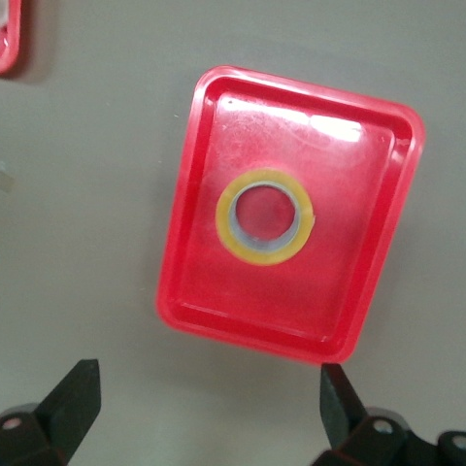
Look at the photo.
Judging by the image, how wide do you think the tape at (251, 249) is?
[a] 62 mm [b] 117 mm
[b]
Does the red tray at (280, 149) measure wider than 590 mm across?
[a] No [b] Yes
[a]
Can you tell how far the tape at (251, 249) is from the camera?
[a] 469 mm [b] 329 mm [c] 230 mm
[a]
